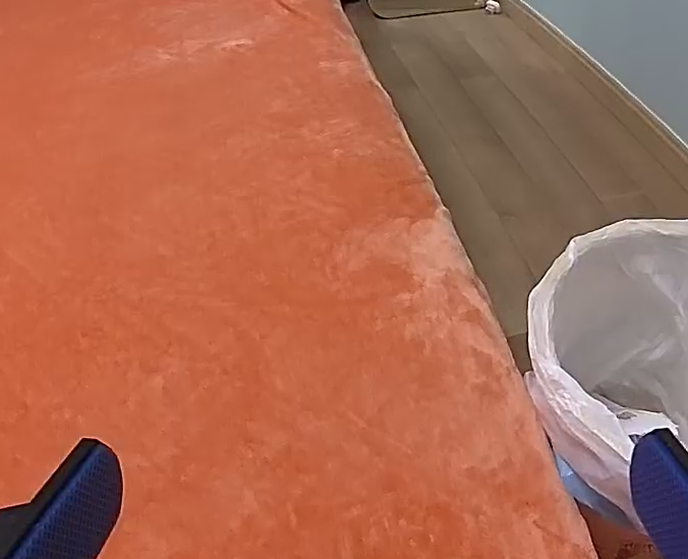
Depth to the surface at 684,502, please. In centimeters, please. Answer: 8.0 cm
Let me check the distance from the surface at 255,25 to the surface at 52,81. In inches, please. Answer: 12.5 in
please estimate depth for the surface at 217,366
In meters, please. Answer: 0.436 m
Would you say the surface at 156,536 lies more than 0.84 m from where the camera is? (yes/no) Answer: no
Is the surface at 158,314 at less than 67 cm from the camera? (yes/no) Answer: yes
